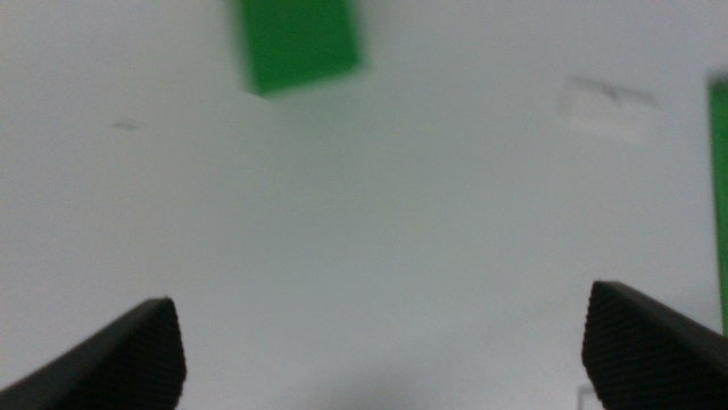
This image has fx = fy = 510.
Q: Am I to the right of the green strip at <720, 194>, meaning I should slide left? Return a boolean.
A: False
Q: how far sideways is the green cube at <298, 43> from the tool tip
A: 34 mm to the left or so.
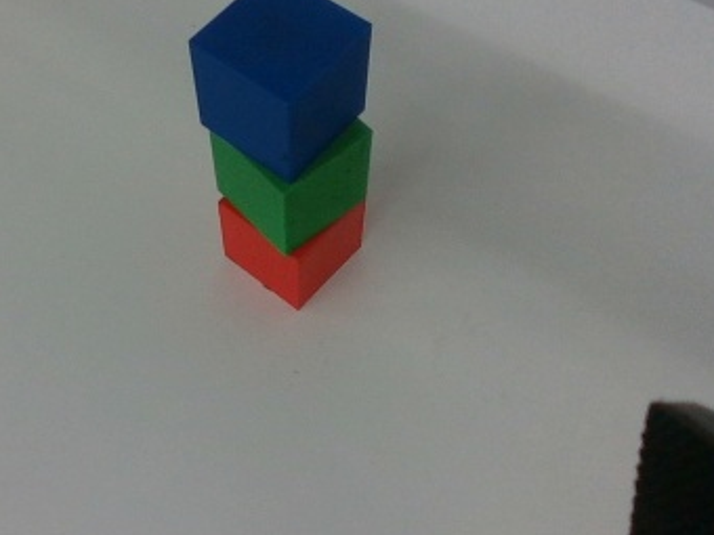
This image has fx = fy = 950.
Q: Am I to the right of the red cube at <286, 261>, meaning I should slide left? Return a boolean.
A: False
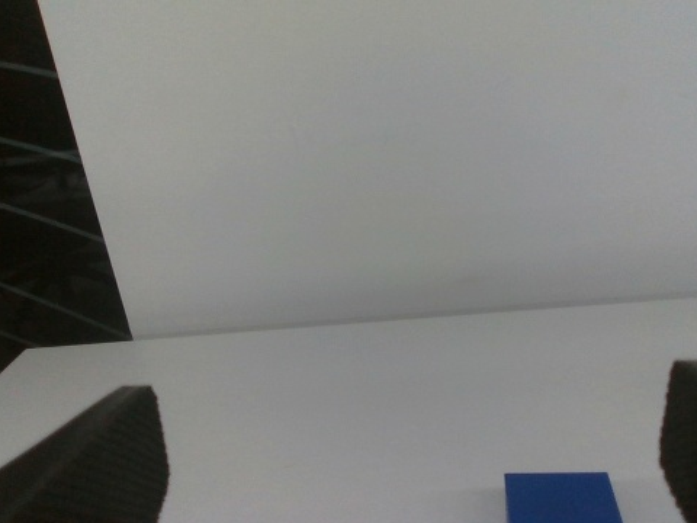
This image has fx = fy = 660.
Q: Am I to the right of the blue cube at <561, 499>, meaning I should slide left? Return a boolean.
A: False
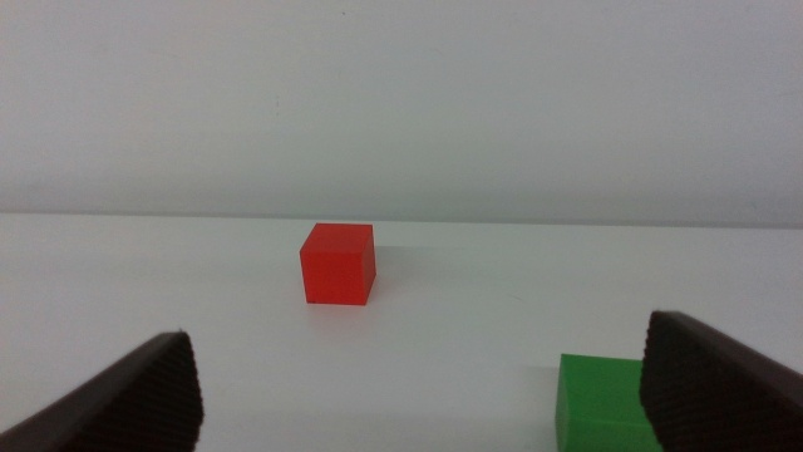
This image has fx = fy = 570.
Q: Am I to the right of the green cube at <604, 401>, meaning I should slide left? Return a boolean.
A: False
